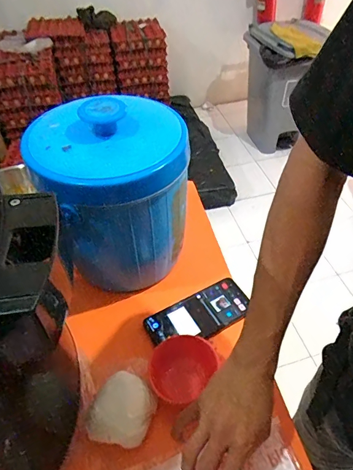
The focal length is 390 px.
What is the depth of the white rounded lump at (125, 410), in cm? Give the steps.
Edge pixels: (130, 371), (102, 443)
Physical size across the line of sight ~ 9.4 cm
Apparent size = sqrt((130 - 102)**2 + (443 - 371)**2) = 77 px
Depth = focal length * physical size / apparent size = 390 * 9.4 / 77 = 47.6 cm
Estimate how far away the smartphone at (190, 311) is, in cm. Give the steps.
Edge pixels: (151, 341), (245, 294)
Physical size across the line of sight ~ 16.1 cm
Apparent size = sqrt((245 - 151)**2 + (341 - 294)**2) = 105 px
Depth = focal length * physical size / apparent size = 390 * 16.1 / 105 = 59.8 cm
